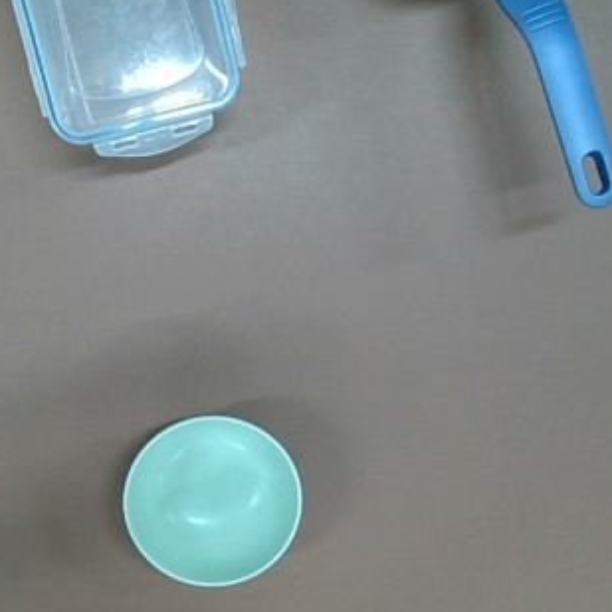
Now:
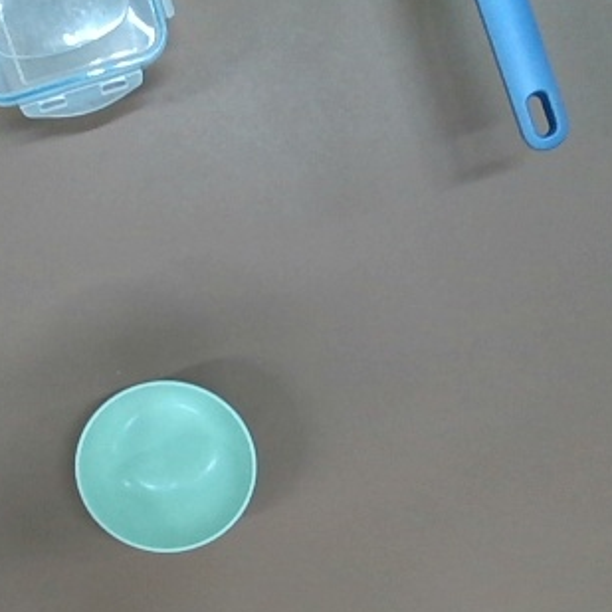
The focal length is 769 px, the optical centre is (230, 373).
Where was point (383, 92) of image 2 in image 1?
[437, 145]
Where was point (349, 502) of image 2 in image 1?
[388, 543]
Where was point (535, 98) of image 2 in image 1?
[590, 157]
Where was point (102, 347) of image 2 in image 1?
[152, 381]
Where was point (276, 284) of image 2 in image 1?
[326, 325]
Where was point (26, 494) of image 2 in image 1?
[69, 523]
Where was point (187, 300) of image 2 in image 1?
[238, 337]
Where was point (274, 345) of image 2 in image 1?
[321, 385]
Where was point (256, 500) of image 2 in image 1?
[299, 537]
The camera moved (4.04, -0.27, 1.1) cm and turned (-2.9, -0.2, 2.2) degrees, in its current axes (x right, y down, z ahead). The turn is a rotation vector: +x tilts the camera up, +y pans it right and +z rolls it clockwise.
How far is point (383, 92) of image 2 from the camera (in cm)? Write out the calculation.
Match in image 1: (437, 145)
Lens distortion: small
Without the rotation = (437, 145) rotated by (2.9, 0.2, -2.2) degrees = (434, 94)
Disparity in x = 434 - 383 = 51 px
Pixels from centre = 434 - 230 = 204 px
Depth = (focal length × move right - pixels from centre × move ahead) / disparity = (769 × 4.04 - 204 × 1.1) / 51 = (3106.76 - 224.4) / 51 = 2882.36 / 51 = 56.5 cm
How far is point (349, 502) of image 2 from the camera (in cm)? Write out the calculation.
Match in image 1: (388, 543)
Lens distortion: small
Without the rotation = (388, 543) rotated by (2.9, 0.2, -2.2) degrees = (395, 497)
Disparity in x = 395 - 349 = 46 px
Pixels from centre = 395 - 230 = 165 px
Depth = (focal length × move right - pixels from centre × move ahead) / disparity = (769 × 4.04 - 165 × 1.1) / 46 = (3106.76 - 181.5) / 46 = 2925.26 / 46 = 63.6 cm
